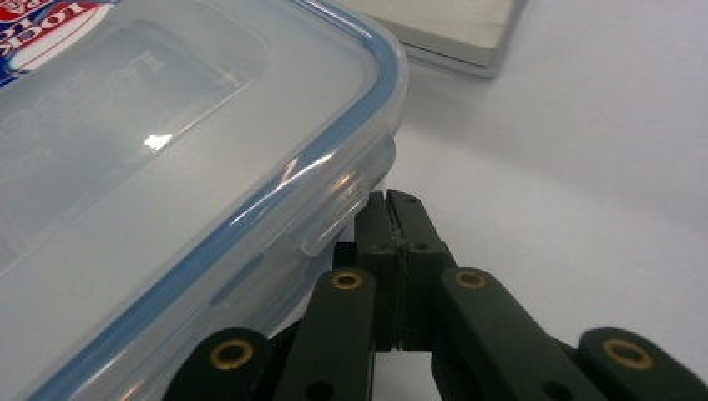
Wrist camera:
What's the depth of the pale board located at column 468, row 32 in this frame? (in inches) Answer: 6.3 inches.
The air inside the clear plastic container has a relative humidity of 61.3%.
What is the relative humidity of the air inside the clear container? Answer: The relative humidity inside the clear container is 61.3%.
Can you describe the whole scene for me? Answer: A black gripper with brass-coloured rings at its joints points at the edge of a clear plastic container with a blue seal and a red, white and blue label. They are over a plain white surface. Part of a pale, flat object with a grey edge shows at the top.
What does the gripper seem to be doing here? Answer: It seems to be reaching for or working at the edge of the clear plastic container, perhaps at its side clip.
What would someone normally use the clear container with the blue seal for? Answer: Storing food.
